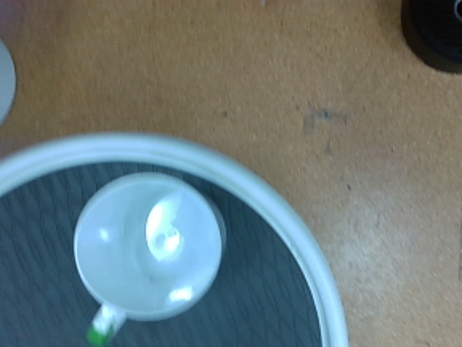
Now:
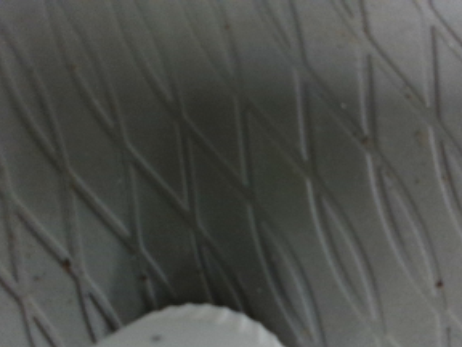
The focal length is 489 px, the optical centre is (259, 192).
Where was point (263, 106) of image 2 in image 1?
[256, 333]
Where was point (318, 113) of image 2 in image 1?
[269, 335]
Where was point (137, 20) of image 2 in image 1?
[227, 313]
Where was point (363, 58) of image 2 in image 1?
[279, 322]
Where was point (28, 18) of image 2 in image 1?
[202, 312]
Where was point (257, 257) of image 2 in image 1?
out of view
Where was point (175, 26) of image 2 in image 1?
[236, 314]
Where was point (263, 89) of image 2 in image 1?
[256, 329]
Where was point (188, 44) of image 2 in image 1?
[239, 318]
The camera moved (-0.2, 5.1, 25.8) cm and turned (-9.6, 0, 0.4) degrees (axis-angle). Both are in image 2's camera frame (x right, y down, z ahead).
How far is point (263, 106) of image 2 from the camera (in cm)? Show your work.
Same point in image 1: (256, 333)
Lens distortion: small
Corrected for the turn = (256, 333) rotated by (9.6, 0, -0.4) degrees = (257, 248)
Parallax in y = 248 - 106 = 142 px
Pixels from centre = 248 - 192 = 56 px
Depth = (focal length × move down - pixels from centre × move ahead) / parallax = (489 × 5.1 - 56 × 25.8) / 142 = (2493.9 - 1444.8) / 142 = 1049.1 / 142 = 7.4 cm
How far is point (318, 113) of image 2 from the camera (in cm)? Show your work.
Same point in image 1: (269, 335)
Lens distortion: small
Corrected for the turn = (269, 335) rotated by (9.6, 0, -0.4) degrees = (269, 249)
Parallax in y = 249 - 113 = 136 px
Pixels from centre = 249 - 192 = 57 px
Depth = (focal length × move down - pixels from centre × move ahead) / parallax = (489 × 5.1 - 57 × 25.8) / 136 = (2493.9 - 1470.6) / 136 = 1023.3 / 136 = 7.5 cm
